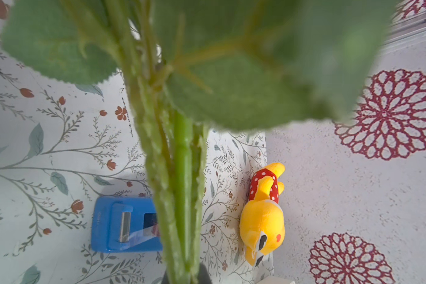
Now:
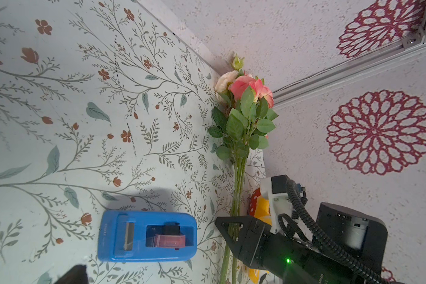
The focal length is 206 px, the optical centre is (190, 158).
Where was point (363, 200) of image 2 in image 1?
[363, 185]
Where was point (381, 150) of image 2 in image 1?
[389, 134]
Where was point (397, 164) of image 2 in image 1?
[404, 149]
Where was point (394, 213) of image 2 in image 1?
[394, 199]
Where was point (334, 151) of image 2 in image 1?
[340, 133]
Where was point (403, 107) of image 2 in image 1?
[419, 89]
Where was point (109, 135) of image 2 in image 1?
[102, 112]
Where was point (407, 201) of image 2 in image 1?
[409, 188]
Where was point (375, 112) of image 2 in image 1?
[388, 94]
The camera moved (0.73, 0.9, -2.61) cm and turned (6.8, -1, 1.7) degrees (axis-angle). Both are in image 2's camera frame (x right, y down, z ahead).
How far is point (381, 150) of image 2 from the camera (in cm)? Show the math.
Match in image 1: (389, 134)
Lens distortion: small
With the camera's turn undone = (389, 134) rotated by (-6.8, 1, -1.7) degrees = (394, 152)
Disparity in x = 394 - 381 = 13 px
Pixels from centre = 394 - 190 = 204 px
Depth = (focal length * move right - pixels from centre * move ahead) / disparity = (206 * 0.73 - 204 * (-2.61)) / 13 = (150.38 - (-532.44)) / 13 = 682.82 / 13 = 52.5 cm
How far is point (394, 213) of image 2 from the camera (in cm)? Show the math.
Match in image 1: (394, 199)
Lens distortion: small
With the camera's turn undone = (394, 199) rotated by (-6.8, 1, -1.7) degrees = (409, 220)
Disparity in x = 409 - 394 = 15 px
Pixels from centre = 409 - 190 = 219 px
Depth = (focal length * move right - pixels from centre * move ahead) / disparity = (206 * 0.73 - 219 * (-2.61)) / 15 = (150.38 - (-571.59)) / 15 = 721.97 / 15 = 48.1 cm
